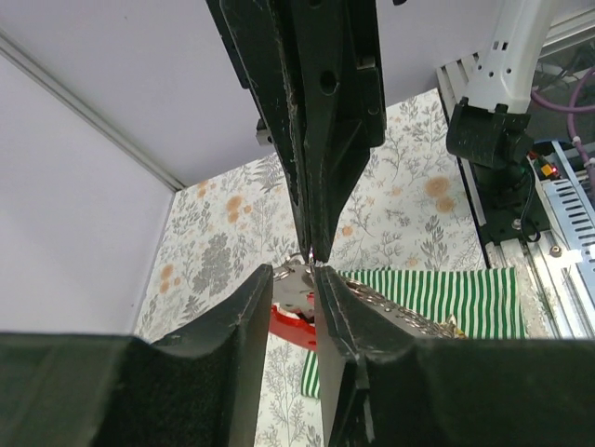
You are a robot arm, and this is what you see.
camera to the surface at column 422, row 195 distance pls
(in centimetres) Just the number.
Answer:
58.6
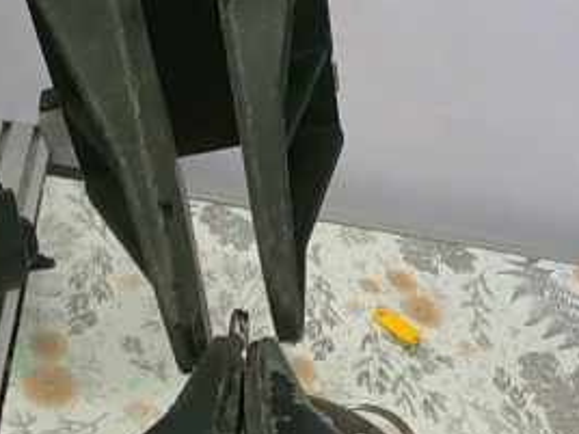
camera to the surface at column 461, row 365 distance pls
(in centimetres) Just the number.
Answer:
75.1
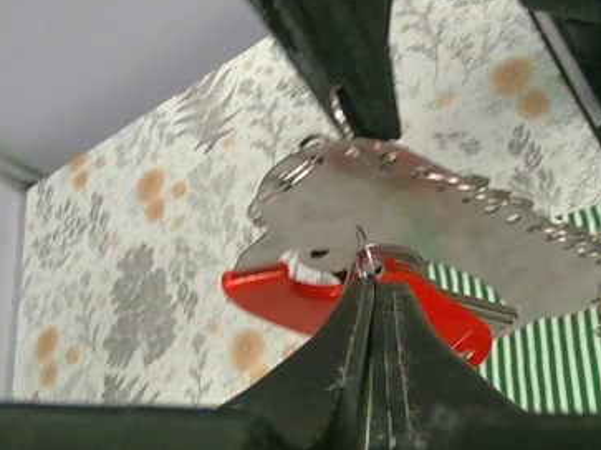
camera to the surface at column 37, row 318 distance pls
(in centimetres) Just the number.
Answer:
83.5
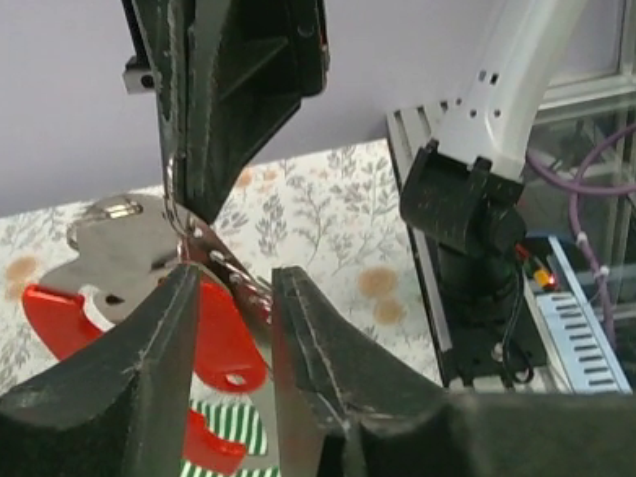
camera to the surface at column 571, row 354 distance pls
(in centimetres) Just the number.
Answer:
54.1
